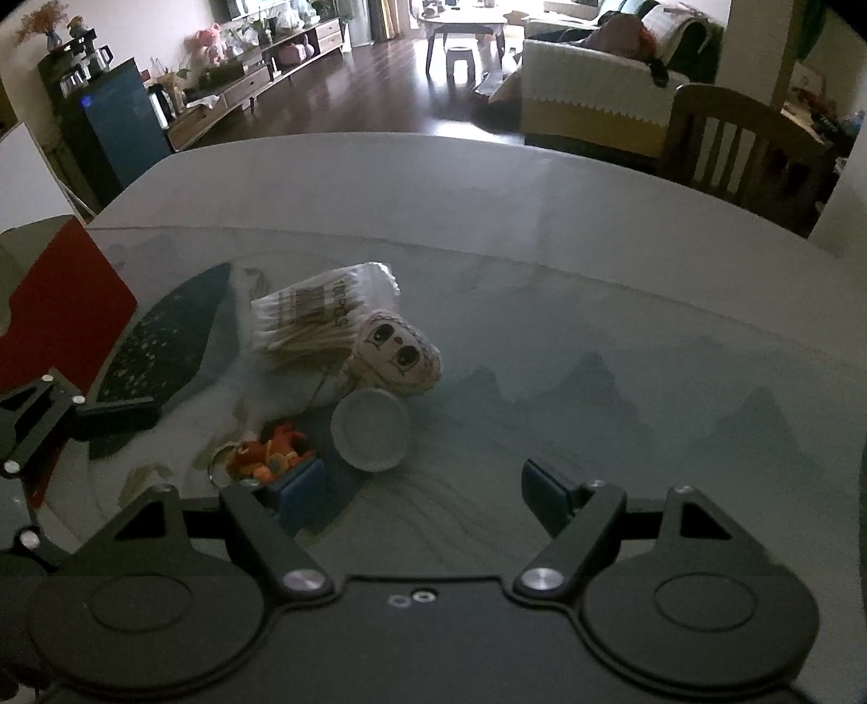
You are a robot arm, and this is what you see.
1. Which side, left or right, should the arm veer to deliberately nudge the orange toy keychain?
left
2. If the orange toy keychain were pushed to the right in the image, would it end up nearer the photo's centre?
yes
